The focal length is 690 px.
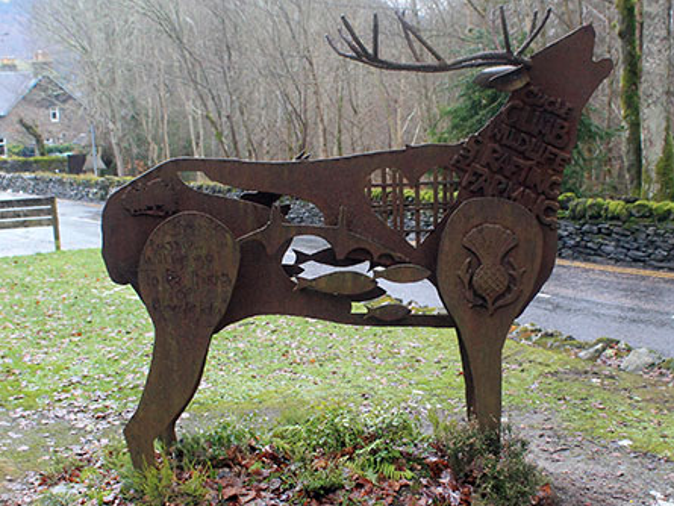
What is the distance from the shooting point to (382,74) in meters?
25.6

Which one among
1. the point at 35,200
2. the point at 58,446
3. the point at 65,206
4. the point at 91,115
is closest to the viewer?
the point at 58,446

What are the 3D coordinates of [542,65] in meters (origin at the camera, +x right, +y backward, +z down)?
(1.36, -4.53, -1.23)

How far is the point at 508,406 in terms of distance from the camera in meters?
6.86

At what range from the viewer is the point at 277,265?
4.70 meters

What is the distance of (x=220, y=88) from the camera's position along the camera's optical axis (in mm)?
28623

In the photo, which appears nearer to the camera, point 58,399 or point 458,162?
point 458,162

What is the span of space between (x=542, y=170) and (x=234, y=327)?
22.1 feet

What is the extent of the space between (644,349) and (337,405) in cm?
448

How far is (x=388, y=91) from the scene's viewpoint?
90.6 ft

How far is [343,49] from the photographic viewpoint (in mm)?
23854

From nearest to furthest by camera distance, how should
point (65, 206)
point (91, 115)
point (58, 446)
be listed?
point (58, 446) → point (65, 206) → point (91, 115)

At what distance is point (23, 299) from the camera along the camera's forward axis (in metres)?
12.1

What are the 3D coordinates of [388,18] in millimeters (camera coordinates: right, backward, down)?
(1846, -24813, -8291)

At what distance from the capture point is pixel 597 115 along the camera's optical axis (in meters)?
20.5

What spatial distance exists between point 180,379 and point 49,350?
532 cm

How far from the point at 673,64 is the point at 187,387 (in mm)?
22216

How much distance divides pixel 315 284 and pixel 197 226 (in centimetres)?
85

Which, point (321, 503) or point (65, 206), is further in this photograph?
point (65, 206)

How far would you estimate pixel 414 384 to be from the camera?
7675 millimetres

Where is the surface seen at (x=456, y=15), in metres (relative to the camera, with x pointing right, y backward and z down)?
(4.39, -25.42, -8.64)

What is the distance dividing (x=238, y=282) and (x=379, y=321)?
3.28 ft

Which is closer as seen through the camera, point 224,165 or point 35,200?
point 224,165
